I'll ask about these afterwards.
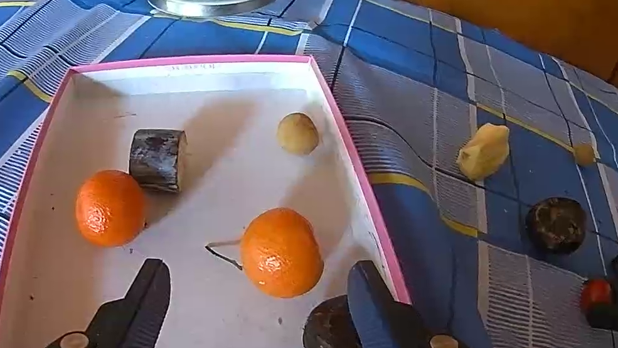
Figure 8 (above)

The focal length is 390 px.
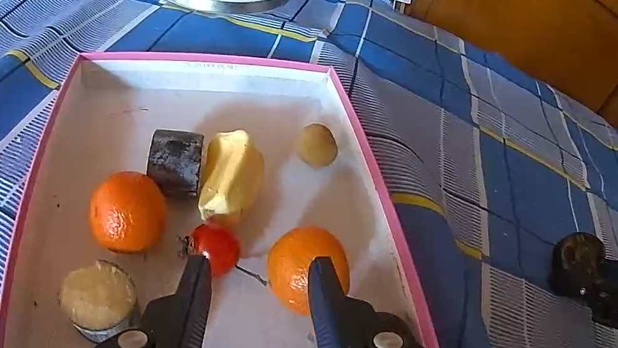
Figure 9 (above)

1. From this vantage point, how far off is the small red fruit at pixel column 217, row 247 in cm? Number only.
17.4
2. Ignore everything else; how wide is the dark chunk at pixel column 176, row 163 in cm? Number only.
2.7
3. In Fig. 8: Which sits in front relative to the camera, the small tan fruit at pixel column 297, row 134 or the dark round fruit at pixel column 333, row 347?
dark round fruit
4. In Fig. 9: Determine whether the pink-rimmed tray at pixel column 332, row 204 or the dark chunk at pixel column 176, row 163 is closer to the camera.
dark chunk
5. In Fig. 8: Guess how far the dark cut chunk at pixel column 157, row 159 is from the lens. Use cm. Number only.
20.0
